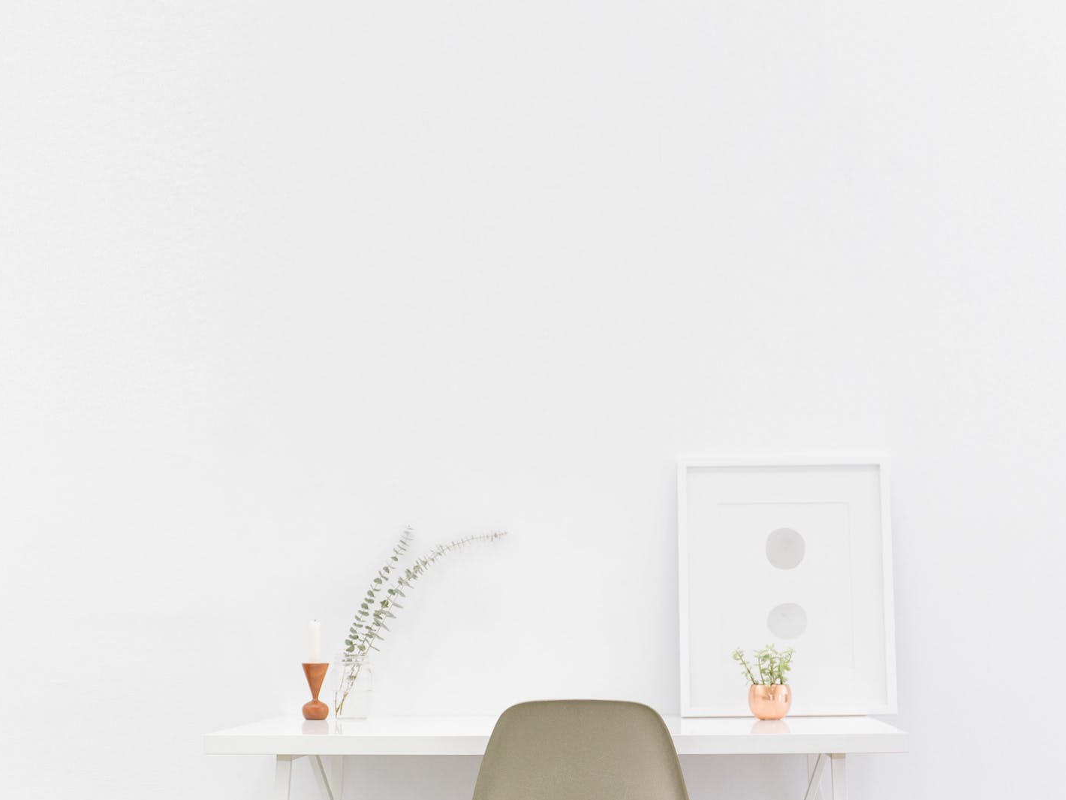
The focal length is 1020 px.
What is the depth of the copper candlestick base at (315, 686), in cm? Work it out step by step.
Opposite edges: (315, 662), (315, 720)
Physical size ≈ 12.5 cm
Size in the image = 720 − 662 = 58 px
Depth = focal length × physical size / size in the image = 1020 × 12.5 / 58 = 219.8 cm
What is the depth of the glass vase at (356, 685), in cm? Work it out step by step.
Opposite edges: (348, 658), (344, 719)
Physical size ≈ 13.6 cm
Size in the image = √((348 − 344)² + (719 − 658)²) = 61 px
Depth = focal length × physical size / size in the image = 1020 × 13.6 / 61 = 227.4 cm
